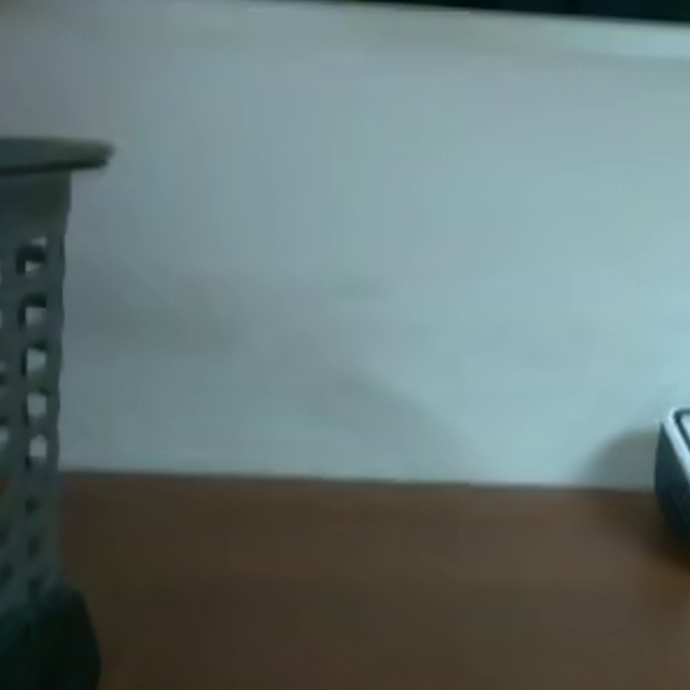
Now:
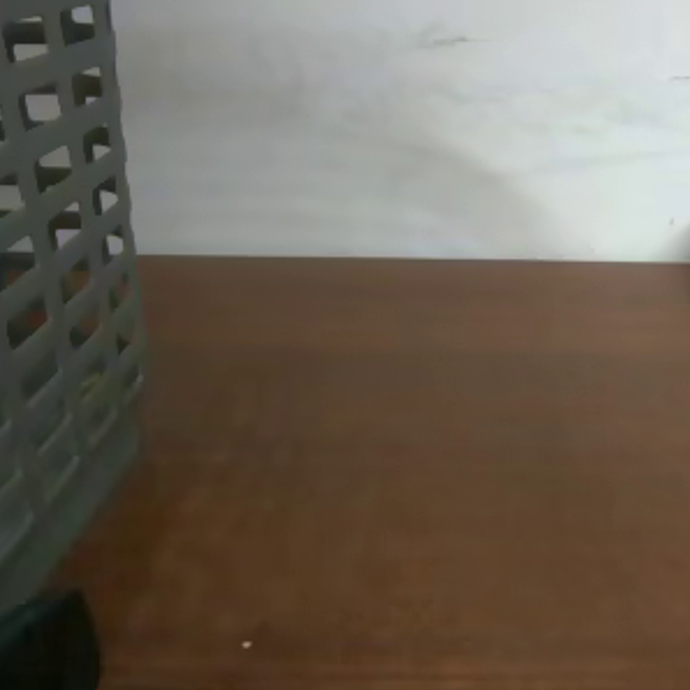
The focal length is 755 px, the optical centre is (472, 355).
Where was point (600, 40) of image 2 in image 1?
[505, 292]
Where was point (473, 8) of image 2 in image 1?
[393, 261]
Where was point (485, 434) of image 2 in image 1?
[387, 671]
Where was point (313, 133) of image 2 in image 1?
[241, 360]
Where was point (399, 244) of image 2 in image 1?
[316, 464]
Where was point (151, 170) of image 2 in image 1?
[80, 388]
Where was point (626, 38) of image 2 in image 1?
[527, 291]
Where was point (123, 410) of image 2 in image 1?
hidden
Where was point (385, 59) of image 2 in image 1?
[312, 299]
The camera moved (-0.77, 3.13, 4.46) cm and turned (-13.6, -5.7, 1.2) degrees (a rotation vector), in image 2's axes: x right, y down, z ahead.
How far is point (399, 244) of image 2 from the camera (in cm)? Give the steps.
Same point in image 1: (316, 464)
Lens distortion: small
Corrected for the turn = (316, 464) rotated by (13.6, 5.7, -1.2) degrees = (394, 286)
Disparity in y = 286 − 244 = 42 px
Pixels from centre = 286 − 355 = -69 px
Depth = (focal length × move down − pixels from centre × move ahead) ÷ disparity = (755 × 3.13 − (-69) × 4.46) ÷ 42 = (2363.15 − (-307.74)) ÷ 42 = 2670.89 ÷ 42 = 63.6 cm
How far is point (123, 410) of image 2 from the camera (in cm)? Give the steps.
Same point in image 1: hidden, so can't triangulate
Depth ≈ 35.4 cm
